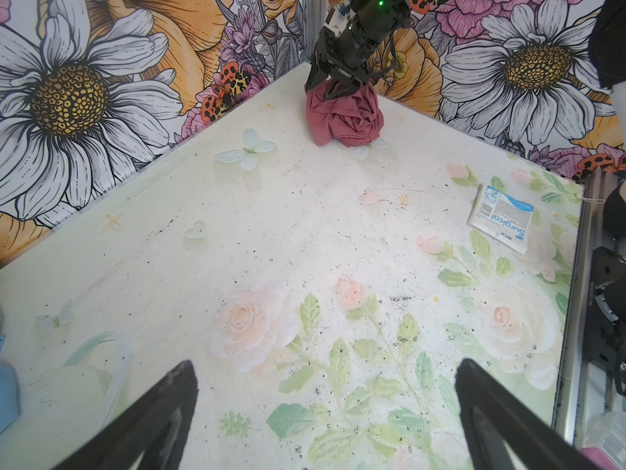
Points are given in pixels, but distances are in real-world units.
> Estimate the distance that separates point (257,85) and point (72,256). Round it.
Measured in 3D, the distance from point (257,85) to point (72,256) is 0.50 metres.
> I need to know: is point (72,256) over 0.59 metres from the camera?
No.
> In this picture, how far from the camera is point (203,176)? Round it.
Relative to the camera, point (203,176) sits at a depth of 0.49 metres.
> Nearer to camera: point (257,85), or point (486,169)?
Out of point (257,85) and point (486,169), closest to the camera is point (486,169).
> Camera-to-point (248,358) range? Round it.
The z-distance from the camera to point (248,358) is 0.34 metres.
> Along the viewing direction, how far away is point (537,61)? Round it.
Measured from the camera, point (537,61) is 0.47 metres away.
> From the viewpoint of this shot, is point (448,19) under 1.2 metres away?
Yes.
